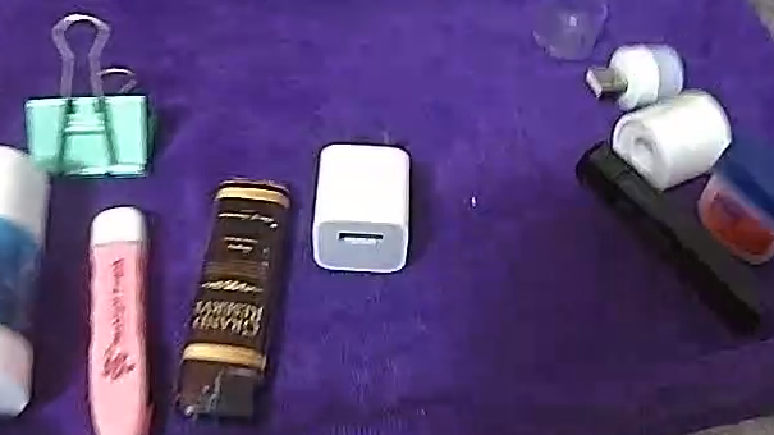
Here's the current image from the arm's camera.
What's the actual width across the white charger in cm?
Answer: 2.7
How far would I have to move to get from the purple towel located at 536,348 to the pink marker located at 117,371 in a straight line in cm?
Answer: 12.0
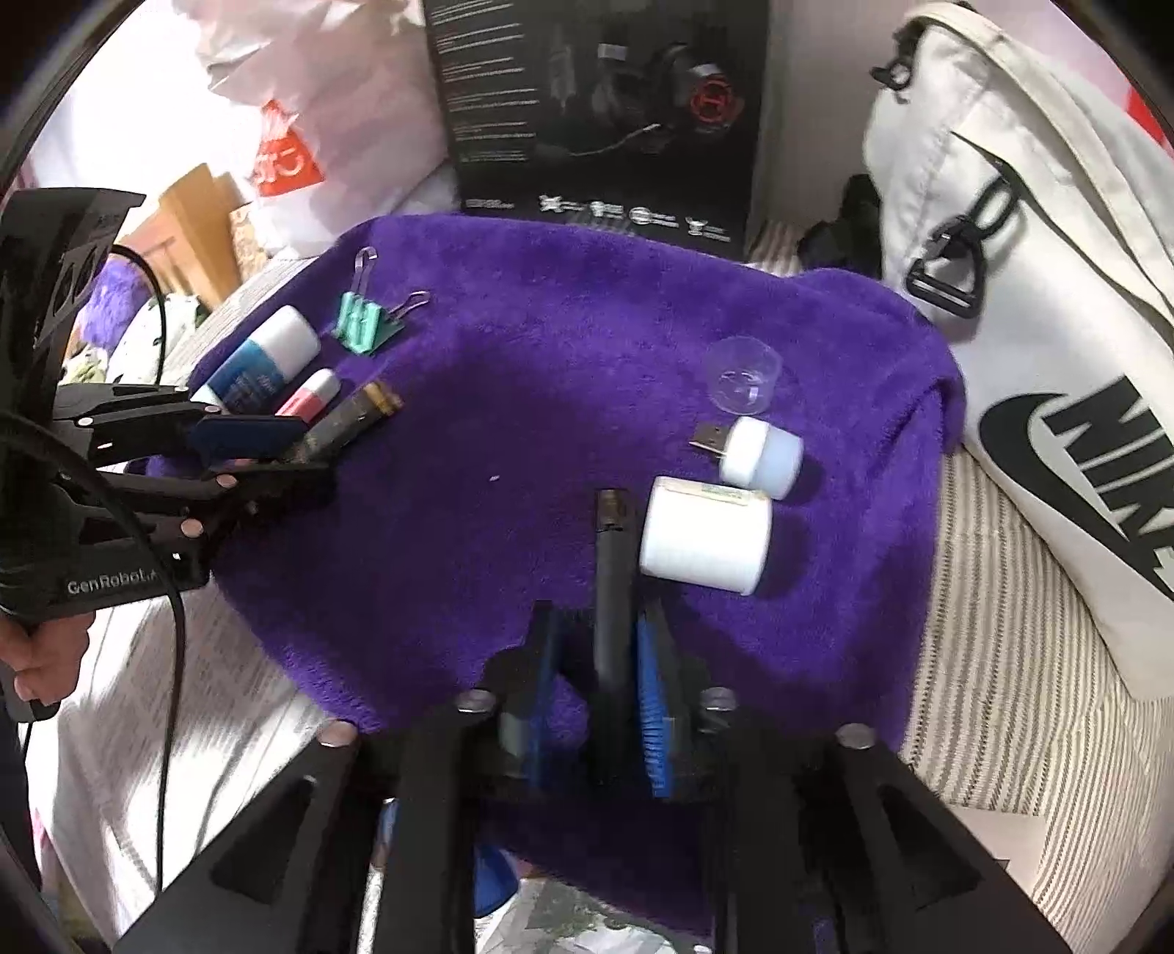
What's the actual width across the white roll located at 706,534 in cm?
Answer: 3.2
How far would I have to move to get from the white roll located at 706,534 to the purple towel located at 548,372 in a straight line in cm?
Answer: 10.4
